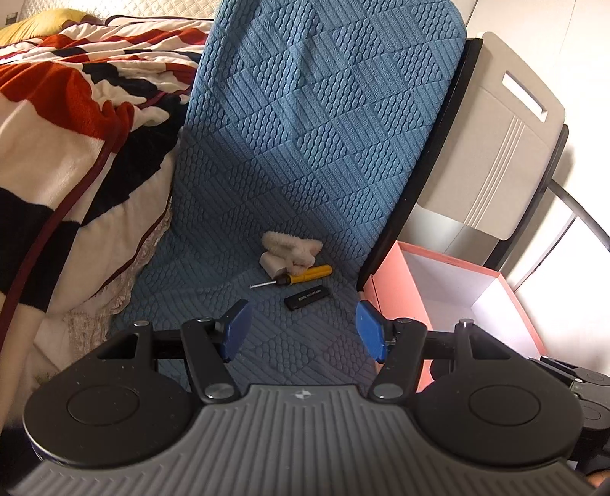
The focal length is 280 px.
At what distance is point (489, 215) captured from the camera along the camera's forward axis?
1.592 feet

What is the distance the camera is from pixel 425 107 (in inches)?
14.39

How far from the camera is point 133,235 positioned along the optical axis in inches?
11.98

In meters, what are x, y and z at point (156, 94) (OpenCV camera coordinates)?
(-0.258, -0.251, 0.404)

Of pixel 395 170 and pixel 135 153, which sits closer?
pixel 135 153

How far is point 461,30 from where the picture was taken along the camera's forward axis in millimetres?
296

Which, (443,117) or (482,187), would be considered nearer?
(443,117)

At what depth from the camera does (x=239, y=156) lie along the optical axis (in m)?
0.406

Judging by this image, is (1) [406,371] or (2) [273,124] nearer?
(1) [406,371]

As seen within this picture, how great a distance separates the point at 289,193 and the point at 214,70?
0.221 meters

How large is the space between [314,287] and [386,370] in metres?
0.407

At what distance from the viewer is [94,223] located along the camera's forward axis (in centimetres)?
23.1

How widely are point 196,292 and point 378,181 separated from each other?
12.46 inches

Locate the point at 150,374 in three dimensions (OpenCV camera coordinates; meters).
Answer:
(-0.040, 0.035, 0.061)

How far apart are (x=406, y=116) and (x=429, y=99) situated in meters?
0.046

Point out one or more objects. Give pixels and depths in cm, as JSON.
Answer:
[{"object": "yellow-handled screwdriver", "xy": [296, 277], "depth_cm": 46.2}, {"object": "pink open box", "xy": [393, 290], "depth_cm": 42.7}, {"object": "beige panel", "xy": [492, 153], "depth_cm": 41.5}]

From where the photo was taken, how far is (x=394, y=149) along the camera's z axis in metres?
0.403

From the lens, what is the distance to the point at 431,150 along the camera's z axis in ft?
1.296
